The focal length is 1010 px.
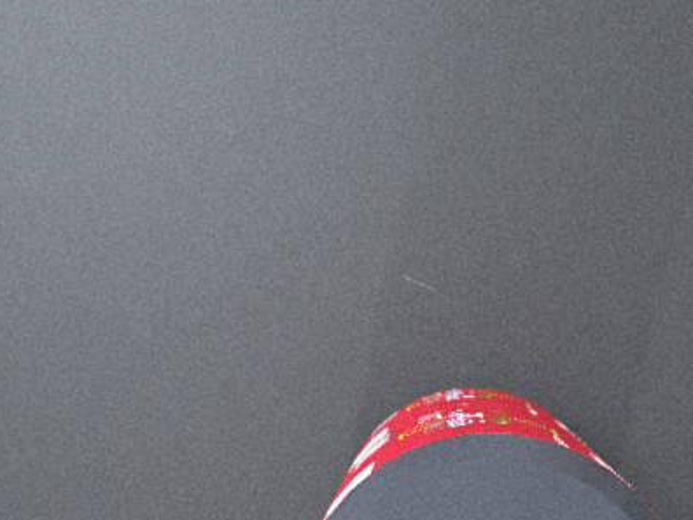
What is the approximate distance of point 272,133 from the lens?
296mm

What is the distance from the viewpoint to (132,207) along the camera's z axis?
298mm

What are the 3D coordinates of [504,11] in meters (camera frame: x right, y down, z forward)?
(0.046, -0.071, 0.291)

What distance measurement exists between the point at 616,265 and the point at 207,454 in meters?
0.13

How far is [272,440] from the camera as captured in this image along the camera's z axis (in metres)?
0.29

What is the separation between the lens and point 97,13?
30.2cm

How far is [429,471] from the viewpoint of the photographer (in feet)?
0.58

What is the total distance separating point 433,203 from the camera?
11.44 inches

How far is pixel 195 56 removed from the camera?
29.9 cm

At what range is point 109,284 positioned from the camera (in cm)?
29.8

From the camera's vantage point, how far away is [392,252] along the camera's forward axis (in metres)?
0.29

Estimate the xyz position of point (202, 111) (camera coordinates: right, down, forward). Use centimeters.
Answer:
(-4.2, -4.3, 29.8)

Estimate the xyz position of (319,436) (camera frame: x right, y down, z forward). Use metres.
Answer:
(-0.008, 0.051, 0.290)
